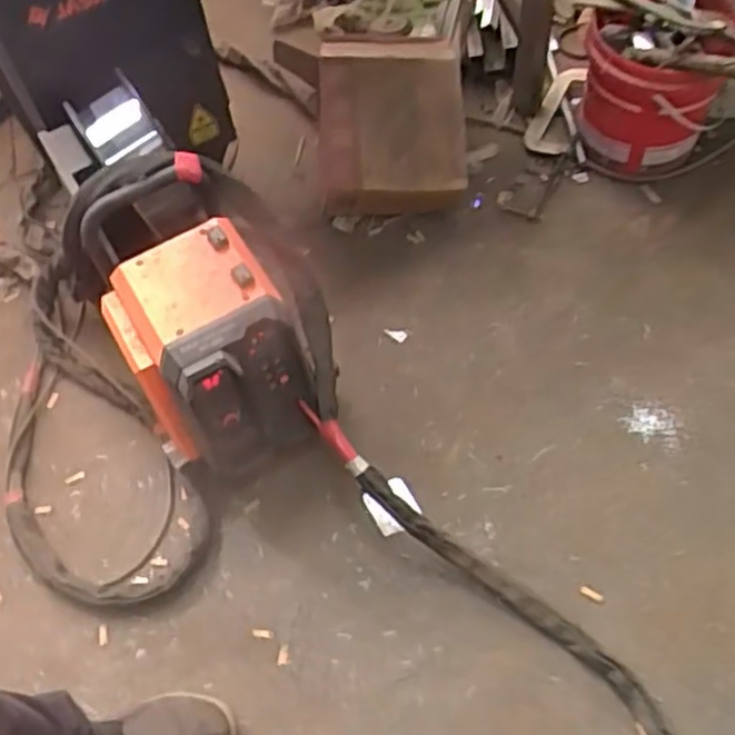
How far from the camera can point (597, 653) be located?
3.829ft

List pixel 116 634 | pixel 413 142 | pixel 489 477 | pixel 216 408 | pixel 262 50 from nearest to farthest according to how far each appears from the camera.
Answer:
pixel 216 408 → pixel 116 634 → pixel 489 477 → pixel 413 142 → pixel 262 50

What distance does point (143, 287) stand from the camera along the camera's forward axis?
112.9 cm

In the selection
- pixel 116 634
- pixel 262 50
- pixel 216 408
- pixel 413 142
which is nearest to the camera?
pixel 216 408

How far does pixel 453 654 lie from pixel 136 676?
48.4 centimetres

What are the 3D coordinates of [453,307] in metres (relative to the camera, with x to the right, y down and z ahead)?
(0.171, -0.120, 1.593)

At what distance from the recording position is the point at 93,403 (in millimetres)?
1519

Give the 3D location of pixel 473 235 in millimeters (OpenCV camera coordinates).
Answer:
(224, -281, 1700)

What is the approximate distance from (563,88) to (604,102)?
0.906ft

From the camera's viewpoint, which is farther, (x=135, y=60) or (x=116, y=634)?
(x=135, y=60)

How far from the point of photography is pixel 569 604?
122.1cm

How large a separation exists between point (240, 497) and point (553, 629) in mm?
541

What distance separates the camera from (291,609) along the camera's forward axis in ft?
4.04

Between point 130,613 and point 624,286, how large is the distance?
112.1 cm

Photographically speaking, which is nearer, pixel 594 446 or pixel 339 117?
pixel 594 446

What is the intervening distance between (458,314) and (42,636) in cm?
95.0

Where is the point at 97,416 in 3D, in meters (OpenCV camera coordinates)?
(-0.523, 0.095, 1.502)

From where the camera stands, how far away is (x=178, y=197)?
1358mm

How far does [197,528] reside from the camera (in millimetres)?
1310

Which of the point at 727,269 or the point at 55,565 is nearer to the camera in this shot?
the point at 55,565

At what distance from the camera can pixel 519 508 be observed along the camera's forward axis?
52.48 inches

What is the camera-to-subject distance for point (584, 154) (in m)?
1.79

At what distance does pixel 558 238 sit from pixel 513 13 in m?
0.80
